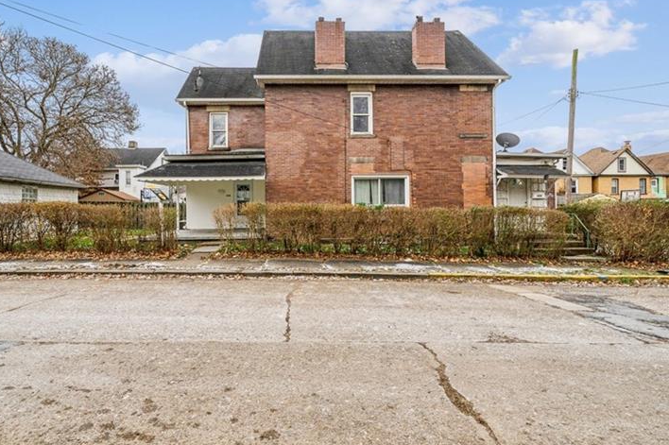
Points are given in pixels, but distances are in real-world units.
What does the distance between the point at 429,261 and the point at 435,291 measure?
11.0ft

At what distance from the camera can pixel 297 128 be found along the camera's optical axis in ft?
50.8

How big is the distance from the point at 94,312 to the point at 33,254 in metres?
7.25

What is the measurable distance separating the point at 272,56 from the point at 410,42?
630 cm

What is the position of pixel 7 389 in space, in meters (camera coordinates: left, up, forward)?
(2.69, -1.37, 3.15)

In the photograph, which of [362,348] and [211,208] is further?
[211,208]

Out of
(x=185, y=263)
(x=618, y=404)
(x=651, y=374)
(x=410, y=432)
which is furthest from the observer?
(x=185, y=263)

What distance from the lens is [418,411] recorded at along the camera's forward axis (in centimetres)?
319

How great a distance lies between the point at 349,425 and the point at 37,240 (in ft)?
39.8

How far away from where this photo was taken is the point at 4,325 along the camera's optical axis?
4886 mm

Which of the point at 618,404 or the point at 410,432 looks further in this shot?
the point at 618,404

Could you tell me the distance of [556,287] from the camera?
9048mm

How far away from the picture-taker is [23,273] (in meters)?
8.82

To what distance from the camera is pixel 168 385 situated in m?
3.42

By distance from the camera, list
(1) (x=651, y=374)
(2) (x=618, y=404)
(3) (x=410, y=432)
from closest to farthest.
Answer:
(3) (x=410, y=432) < (2) (x=618, y=404) < (1) (x=651, y=374)

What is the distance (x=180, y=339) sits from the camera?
4625mm

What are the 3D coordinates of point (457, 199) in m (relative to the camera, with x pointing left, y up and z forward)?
(-4.60, 0.90, 16.23)

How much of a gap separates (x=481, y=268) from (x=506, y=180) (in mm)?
9837

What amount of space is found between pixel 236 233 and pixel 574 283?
27.6ft

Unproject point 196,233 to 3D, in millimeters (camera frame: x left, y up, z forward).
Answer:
(5541, -433, 15845)

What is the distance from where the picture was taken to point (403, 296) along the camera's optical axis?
7.53 metres

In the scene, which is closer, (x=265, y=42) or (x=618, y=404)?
(x=618, y=404)

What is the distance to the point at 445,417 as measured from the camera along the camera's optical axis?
3133mm
